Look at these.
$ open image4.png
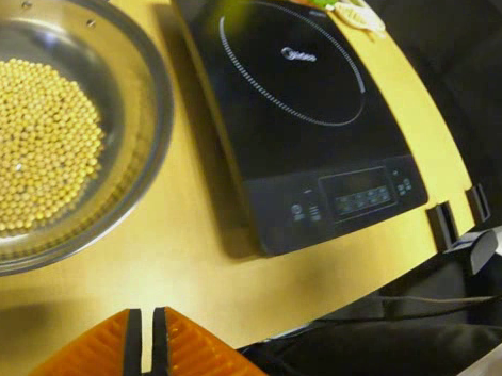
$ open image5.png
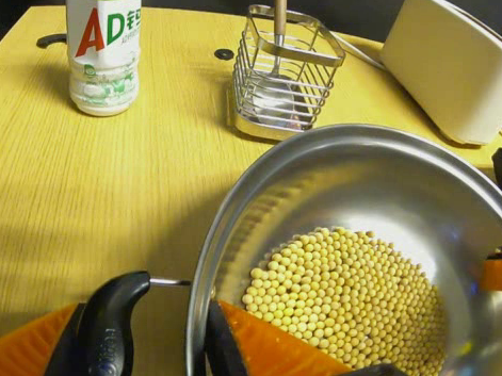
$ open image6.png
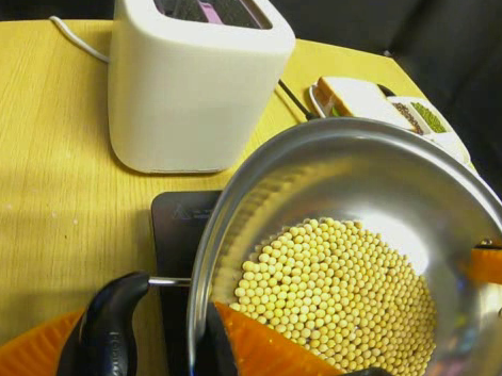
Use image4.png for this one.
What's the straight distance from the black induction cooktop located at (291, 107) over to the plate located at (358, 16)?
About 447 mm
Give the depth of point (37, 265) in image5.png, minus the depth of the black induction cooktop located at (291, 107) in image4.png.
-146 mm
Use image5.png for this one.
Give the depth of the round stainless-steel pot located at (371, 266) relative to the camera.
About 244 mm
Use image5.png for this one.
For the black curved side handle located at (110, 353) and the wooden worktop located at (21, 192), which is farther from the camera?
The wooden worktop
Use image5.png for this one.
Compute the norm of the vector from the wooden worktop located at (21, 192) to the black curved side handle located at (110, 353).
About 158 mm
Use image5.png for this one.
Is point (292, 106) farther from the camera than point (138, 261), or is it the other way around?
Point (292, 106)
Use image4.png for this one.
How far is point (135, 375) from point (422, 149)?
About 555 mm
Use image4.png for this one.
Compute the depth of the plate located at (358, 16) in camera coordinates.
About 592 mm
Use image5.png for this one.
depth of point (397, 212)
About 263 mm
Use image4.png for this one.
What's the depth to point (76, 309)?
About 211 mm
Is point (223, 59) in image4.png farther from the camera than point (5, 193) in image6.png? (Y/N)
Y
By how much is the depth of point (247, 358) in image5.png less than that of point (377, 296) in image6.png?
130 mm
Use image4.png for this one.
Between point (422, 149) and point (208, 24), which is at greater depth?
Point (422, 149)
